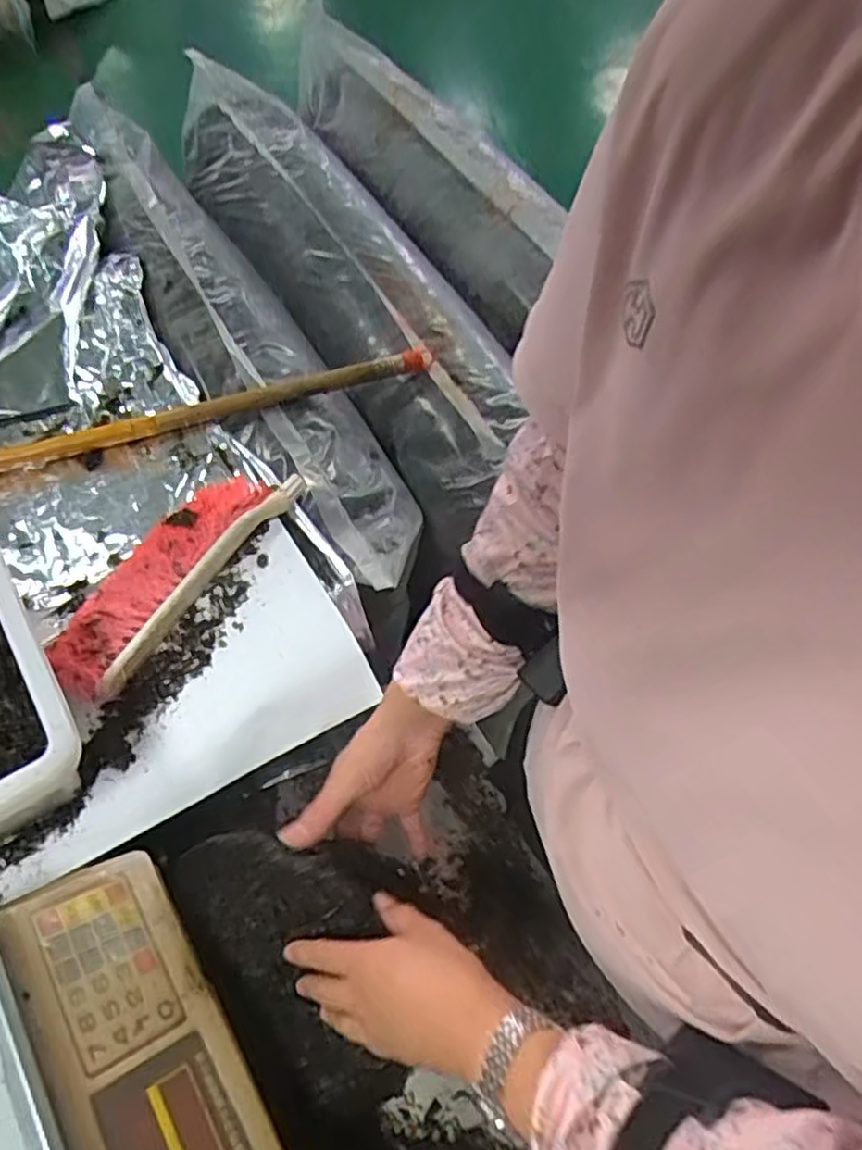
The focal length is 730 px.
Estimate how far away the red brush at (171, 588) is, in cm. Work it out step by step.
Edge pixels: (293, 477), (82, 703)
Actual span parallel to the image plane ≈ 29.1 cm
Span in the image = √((293 − 82)² + (703 − 477)²) = 309 px
Distance = focal length × actual span / span in the image = 730 × 29.1 / 309 = 68.7 cm
